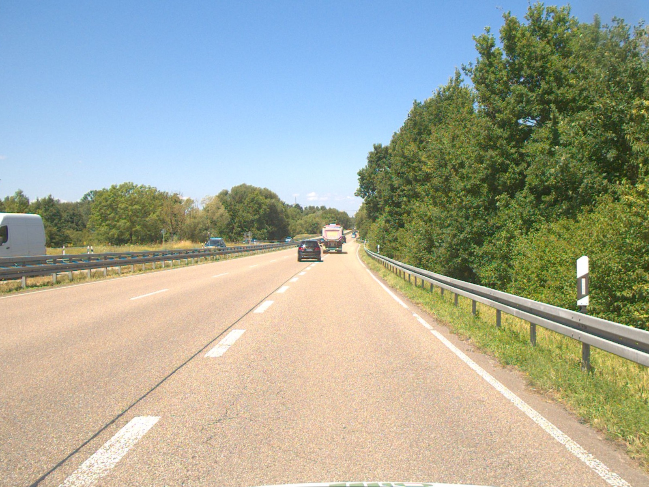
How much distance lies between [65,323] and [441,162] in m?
15.3

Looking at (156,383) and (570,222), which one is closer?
(156,383)

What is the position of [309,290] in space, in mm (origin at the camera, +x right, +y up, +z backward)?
(-494, -1468, -21611)

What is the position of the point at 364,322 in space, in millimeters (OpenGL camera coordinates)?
(784, -1493, -12941)

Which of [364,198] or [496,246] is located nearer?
[496,246]

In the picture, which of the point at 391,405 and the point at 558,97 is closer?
the point at 391,405

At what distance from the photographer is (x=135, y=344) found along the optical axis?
1010cm

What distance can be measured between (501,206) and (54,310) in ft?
41.7

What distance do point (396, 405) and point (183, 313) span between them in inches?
359

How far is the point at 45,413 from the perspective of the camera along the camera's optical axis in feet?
19.9

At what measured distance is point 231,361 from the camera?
8800 mm

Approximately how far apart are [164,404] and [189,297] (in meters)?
12.6

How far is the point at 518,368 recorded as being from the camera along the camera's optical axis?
26.7ft

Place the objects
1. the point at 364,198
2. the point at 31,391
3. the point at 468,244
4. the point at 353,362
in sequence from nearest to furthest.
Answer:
1. the point at 31,391
2. the point at 353,362
3. the point at 468,244
4. the point at 364,198

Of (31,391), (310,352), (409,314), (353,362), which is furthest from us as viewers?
(409,314)

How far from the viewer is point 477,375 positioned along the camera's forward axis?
25.5 feet

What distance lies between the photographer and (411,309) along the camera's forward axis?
15.7 m

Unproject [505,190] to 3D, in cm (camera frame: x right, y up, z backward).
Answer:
(602, 167, -2157)

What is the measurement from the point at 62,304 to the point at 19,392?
10.2 metres

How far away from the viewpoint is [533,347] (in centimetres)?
834

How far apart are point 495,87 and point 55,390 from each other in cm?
1934

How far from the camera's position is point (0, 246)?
88.0ft

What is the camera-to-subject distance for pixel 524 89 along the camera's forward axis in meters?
24.4
